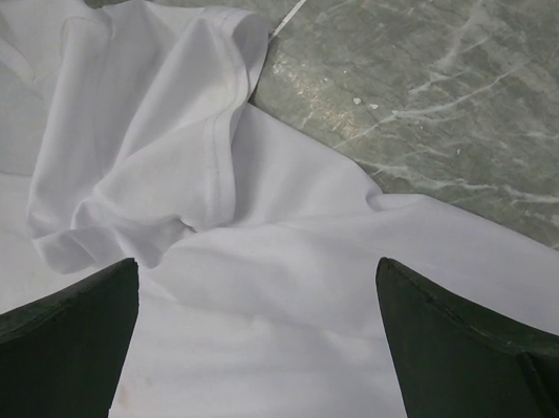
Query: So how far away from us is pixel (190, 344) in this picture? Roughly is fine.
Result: 282 mm.
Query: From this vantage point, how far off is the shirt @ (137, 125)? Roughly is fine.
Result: 264 mm.
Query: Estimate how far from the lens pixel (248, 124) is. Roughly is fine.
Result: 266 mm.
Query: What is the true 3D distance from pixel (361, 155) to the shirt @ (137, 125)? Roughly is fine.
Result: 143 mm.
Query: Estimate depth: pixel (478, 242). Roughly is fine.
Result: 230 mm.
